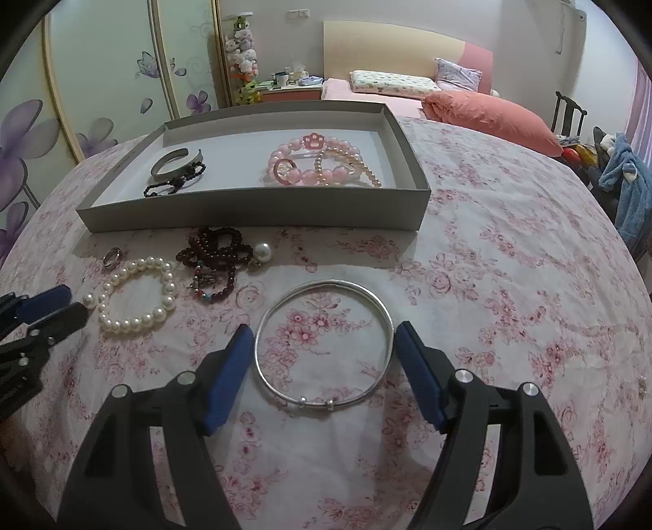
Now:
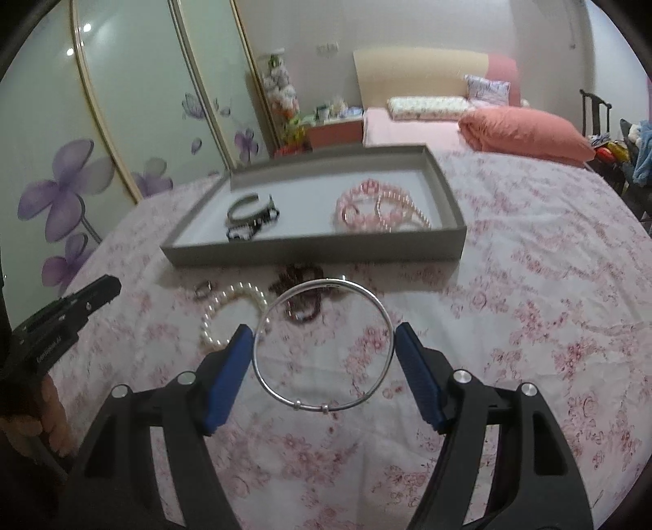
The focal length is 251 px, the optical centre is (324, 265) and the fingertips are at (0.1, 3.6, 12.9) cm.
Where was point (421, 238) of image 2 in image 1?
[369, 198]
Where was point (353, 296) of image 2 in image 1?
[277, 269]
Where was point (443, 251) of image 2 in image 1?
[397, 219]
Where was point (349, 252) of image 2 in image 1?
[277, 213]
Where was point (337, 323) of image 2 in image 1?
[253, 304]
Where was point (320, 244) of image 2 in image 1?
[243, 202]
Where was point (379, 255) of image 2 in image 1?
[315, 219]
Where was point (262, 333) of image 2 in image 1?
[161, 314]
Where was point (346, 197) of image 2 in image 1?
[282, 150]
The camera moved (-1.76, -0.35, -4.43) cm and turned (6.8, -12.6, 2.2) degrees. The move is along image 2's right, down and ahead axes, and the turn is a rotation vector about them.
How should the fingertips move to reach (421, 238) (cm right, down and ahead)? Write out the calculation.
Same point in image 1: (369, 198)
Lens distortion: small
Without the rotation = (369, 198) rotated by (-6.8, 12.6, -2.2) degrees = (425, 223)
Parallax in y = 223 - 238 = -15 px
Pixels from centre = 223 - 265 = -42 px
Depth = (focal length × move down - pixels from centre × move ahead) / parallax = (251 × (-0.35) - (-42) × (-4.43)) / (-15) = (-87.85 - 186.06) / (-15) = -273.91 / (-15) = 18.3 cm
Right of the camera ≈ 7.5 cm
Down from the camera ≈ -2.1 cm
From the fingertips = (right, down, depth) - fingertips = (7.5, -2.1, 18.3) - (0.1, 3.6, 12.9) = (7.4, -5.7, 5.4) cm
Would the fingertips close on that exact spot? no
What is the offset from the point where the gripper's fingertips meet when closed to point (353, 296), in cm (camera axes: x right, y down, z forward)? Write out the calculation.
Same point in image 1: (277, 269)
Lens distortion: small
Without the rotation = (277, 269) rotated by (-6.8, 12.6, -2.2) degrees = (333, 300)
Parallax in x = 333 - 353 = -20 px
Pixels from centre = 333 - 324 = 9 px
Depth = (focal length × move right - pixels from centre × move ahead) / parallax = (251 × (-1.76) - 9 × (-4.43)) / (-20) = (-441.76 - (-39.87)) / (-20) = -401.89 / (-20) = 20.1 cm
Right of the camera = (x - centre x) × depth / focal length = (353 - 324) × 20.1 / 251 = 2.3 cm
Down from the camera = (y - centre y) × depth / focal length = (296 - 265) × 20.1 / 251 = 2.5 cm
From the fingertips = (right, down, depth) - fingertips = (2.3, 2.5, 20.1) - (0.1, 3.6, 12.9) = (2.2, -1.1, 7.2) cm
Would the fingertips close on that exact spot? no
